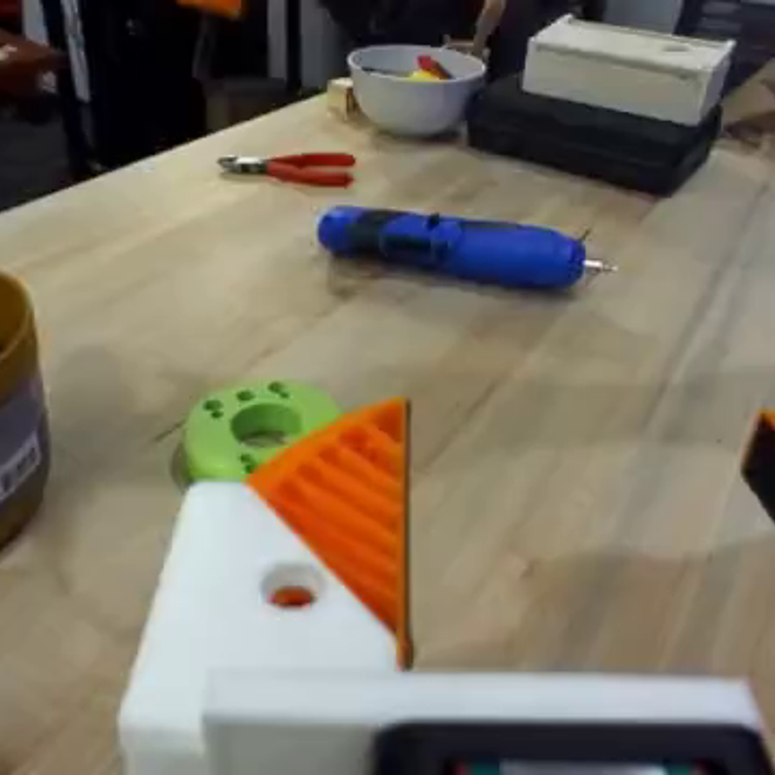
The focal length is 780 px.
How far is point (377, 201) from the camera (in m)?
0.726
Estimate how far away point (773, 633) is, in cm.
35.3
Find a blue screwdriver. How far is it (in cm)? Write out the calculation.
Pixel: (485, 250)
Opposite edges: (319, 227), (615, 269)
Size in the image = √((615 - 319)² + (269 - 227)²) = 299 px
Real size ≈ 24.0 cm
Depth = focal length · real size / size in the image = 780 · 24.0 / 299 = 62.6 cm
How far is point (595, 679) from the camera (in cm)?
10.5
